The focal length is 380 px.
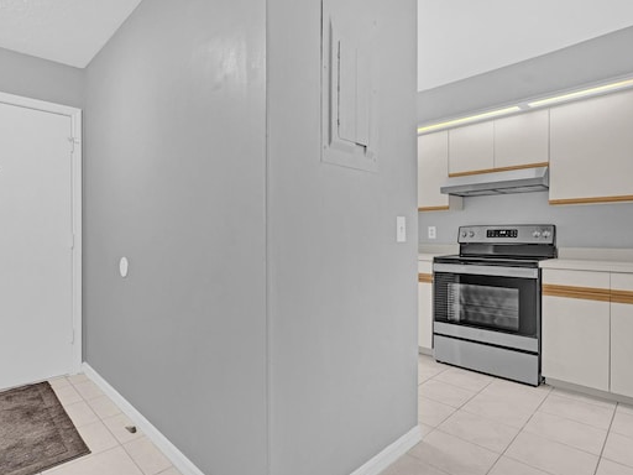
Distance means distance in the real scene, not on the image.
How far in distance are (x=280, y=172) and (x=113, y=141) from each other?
1.79 meters

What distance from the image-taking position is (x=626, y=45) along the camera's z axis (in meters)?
2.95

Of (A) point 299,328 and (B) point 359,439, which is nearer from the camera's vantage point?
(A) point 299,328

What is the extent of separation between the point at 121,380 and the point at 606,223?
3718mm

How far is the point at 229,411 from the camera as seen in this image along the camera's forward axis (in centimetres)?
150

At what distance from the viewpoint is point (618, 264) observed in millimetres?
2802

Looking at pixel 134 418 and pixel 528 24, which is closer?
pixel 134 418

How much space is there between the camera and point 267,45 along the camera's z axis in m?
1.33

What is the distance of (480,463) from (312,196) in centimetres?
159

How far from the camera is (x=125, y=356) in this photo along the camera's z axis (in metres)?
2.32

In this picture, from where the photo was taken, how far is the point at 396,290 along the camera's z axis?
1.96 metres

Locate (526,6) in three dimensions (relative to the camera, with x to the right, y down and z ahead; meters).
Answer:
(1.35, -1.50, 2.59)

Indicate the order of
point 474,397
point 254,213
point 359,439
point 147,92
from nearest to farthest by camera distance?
point 254,213, point 359,439, point 147,92, point 474,397

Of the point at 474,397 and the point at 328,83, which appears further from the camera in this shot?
the point at 474,397

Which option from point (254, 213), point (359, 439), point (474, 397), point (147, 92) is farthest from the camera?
point (474, 397)

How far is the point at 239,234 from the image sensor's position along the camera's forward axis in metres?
1.44

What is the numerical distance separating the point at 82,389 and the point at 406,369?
234cm

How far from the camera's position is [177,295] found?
5.97ft

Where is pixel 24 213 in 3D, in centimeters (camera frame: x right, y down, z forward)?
(-220, -18, 271)

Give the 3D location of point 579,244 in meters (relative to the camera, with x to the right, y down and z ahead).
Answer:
(2.11, 0.06, 3.21)

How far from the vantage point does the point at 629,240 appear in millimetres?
2984

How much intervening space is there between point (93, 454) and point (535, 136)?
377 centimetres

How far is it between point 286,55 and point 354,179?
0.58m
